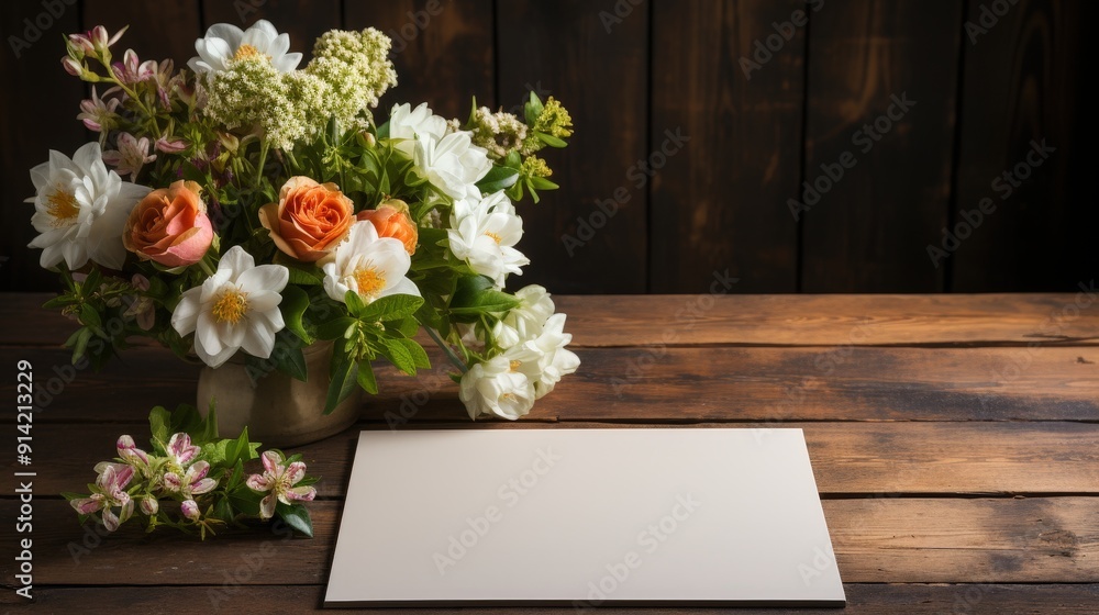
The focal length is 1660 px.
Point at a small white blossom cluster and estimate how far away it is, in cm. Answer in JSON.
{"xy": [521, 359], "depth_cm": 122.1}
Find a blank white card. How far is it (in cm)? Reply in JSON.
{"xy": [585, 521], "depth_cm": 111.2}
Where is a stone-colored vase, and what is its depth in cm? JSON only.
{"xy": [277, 401], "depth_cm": 118.7}
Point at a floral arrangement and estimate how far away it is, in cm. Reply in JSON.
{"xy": [300, 219], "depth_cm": 108.2}
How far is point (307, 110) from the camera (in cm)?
107.7
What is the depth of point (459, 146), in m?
1.17
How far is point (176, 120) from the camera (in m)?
1.15
